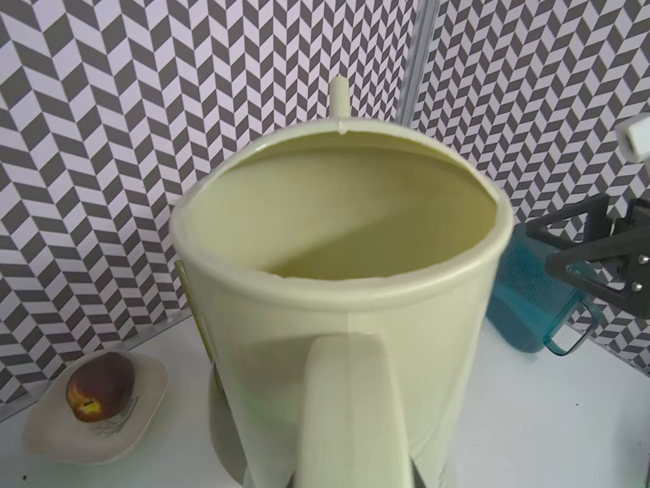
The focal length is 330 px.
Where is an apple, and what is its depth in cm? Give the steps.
Location: (101, 382)
Edge pixels: (89, 360), (115, 414)
Apparent span = sqrt((115 - 89)^2 + (414 - 360)^2) = 60 px
Actual span ≈ 7.7 cm
Depth = focal length * actual span / apparent span = 330 * 7.7 / 60 = 42.4 cm
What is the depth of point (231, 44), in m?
0.462
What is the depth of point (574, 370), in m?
0.612
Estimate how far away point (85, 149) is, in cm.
40.3
